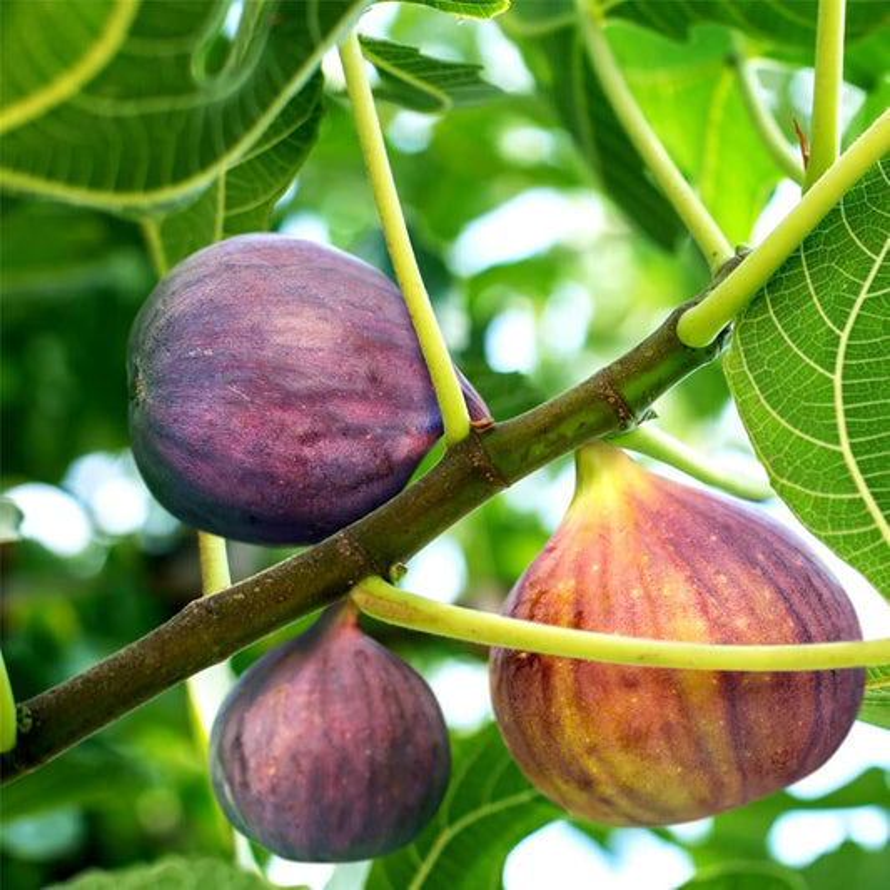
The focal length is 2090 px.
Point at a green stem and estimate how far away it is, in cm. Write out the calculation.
Pixel: (403, 244)
Opposite edges: (346, 37), (456, 441)
Size in the image = sqrt((456 - 346)^2 + (441 - 37)^2) = 419 px
Physical size ≈ 5.9 cm
Distance = focal length * physical size / size in the image = 2090 * 5.9 / 419 = 29.4 cm
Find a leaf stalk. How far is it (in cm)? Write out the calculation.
Pixel: (783, 237)
Opposite edges: (685, 343), (889, 111)
Size in the image = sqrt((889 - 685)^2 + (343 - 111)^2) = 309 px
Physical size ≈ 4.1 cm
Distance = focal length * physical size / size in the image = 2090 * 4.1 / 309 = 27.7 cm
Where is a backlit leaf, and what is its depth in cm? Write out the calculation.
Pixel: (827, 378)
Opposite edges: (844, 197), (844, 558)
Size in the image = 558 - 197 = 361 px
Physical size ≈ 5.0 cm
Distance = focal length * physical size / size in the image = 2090 * 5.0 / 361 = 28.9 cm
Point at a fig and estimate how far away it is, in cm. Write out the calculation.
Pixel: (680, 598)
Opposite edges: (650, 471), (687, 819)
Size in the image = sqrt((687 - 650)^2 + (819 - 471)^2) = 350 px
Physical size ≈ 4.9 cm
Distance = focal length * physical size / size in the image = 2090 * 4.9 / 350 = 29.3 cm
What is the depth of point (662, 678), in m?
0.28
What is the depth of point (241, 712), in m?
0.32
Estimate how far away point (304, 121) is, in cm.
33.1
